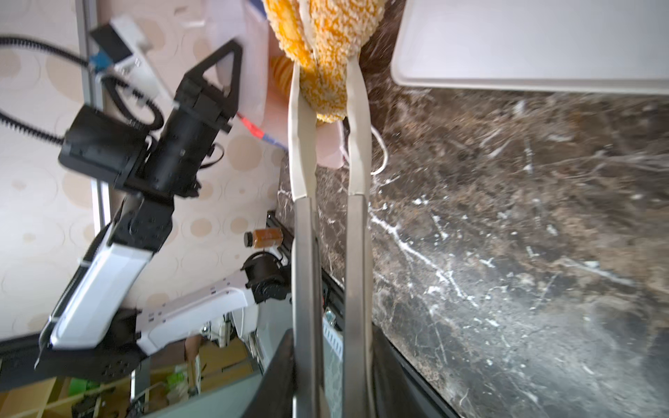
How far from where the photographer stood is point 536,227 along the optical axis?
0.761 feet

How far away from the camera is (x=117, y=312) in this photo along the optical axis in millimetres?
361

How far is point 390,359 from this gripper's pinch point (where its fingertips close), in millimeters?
27

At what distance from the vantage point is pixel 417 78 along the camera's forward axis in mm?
332

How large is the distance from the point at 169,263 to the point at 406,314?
692mm

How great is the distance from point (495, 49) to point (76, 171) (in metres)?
0.474

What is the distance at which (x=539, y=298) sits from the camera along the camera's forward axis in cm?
23.1

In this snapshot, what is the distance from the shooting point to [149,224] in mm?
308

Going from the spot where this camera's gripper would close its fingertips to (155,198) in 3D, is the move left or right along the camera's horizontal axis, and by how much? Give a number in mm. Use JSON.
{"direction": "left", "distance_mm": 236}

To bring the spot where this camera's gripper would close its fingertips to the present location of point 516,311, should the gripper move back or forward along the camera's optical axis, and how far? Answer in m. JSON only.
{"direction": "forward", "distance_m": 0.151}

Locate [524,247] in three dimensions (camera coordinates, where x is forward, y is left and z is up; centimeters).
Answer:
(24.0, -19.5, -3.8)

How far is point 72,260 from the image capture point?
0.569 m

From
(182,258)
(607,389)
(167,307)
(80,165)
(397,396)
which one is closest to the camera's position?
(397,396)

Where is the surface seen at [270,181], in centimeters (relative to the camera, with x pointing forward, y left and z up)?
(78.8, 21.7, 8.0)

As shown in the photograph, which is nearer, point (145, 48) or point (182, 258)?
point (145, 48)

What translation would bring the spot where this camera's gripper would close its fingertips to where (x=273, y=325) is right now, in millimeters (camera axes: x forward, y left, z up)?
(685, 204, -320)

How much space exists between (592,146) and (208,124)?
1.288 feet

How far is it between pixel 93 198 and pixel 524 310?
826 mm

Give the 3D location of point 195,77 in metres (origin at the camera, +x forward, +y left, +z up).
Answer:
(0.284, 0.169, 0.148)

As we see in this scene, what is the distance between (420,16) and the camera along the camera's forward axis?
32.6 centimetres

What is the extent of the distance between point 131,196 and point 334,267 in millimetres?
359

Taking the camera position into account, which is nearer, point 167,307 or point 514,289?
point 514,289

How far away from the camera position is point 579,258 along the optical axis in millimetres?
208

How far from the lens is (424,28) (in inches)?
12.70

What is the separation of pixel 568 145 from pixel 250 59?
36.7 centimetres

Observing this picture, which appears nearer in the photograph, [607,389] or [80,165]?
[607,389]

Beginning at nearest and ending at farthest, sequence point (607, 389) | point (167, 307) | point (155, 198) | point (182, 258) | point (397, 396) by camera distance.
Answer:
point (397, 396), point (607, 389), point (155, 198), point (167, 307), point (182, 258)
